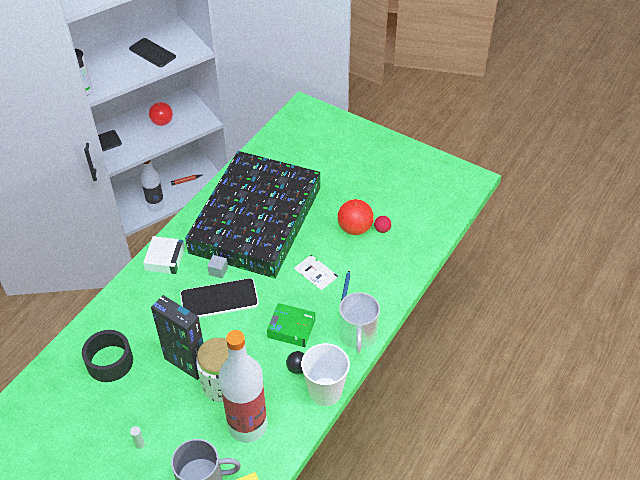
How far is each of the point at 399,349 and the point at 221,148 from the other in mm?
916

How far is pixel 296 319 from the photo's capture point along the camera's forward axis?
177.4 centimetres

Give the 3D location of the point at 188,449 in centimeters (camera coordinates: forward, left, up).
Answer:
(156.5, 23.9, -38.0)

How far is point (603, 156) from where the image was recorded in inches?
122.80

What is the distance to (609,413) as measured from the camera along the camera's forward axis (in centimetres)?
245.3

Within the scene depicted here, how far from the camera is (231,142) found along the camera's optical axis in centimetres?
285.6

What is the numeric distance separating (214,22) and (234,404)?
1348mm

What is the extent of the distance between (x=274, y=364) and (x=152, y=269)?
0.363 metres

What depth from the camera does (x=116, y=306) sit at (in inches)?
72.20

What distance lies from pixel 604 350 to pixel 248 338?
4.243ft

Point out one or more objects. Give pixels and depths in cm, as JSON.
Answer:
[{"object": "bottle", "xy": [242, 391], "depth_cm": 148.6}, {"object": "block", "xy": [217, 266], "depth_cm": 186.1}]

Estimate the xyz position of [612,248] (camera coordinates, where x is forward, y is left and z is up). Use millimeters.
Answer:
(2843, -964, -28)

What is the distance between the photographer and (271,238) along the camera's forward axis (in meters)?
1.880

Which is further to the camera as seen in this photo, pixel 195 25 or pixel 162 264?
pixel 195 25

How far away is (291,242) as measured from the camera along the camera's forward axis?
6.324 feet

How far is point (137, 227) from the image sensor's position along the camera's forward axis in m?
2.890

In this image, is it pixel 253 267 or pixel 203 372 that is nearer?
pixel 203 372
